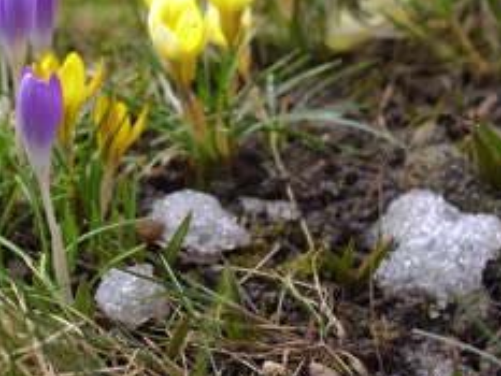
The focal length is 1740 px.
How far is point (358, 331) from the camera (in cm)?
70.1
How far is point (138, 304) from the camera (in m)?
0.69
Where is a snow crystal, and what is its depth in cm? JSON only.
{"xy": [437, 246], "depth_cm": 74.1}
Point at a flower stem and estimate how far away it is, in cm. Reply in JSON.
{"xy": [54, 239], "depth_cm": 66.4}
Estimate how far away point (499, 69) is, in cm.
90.3
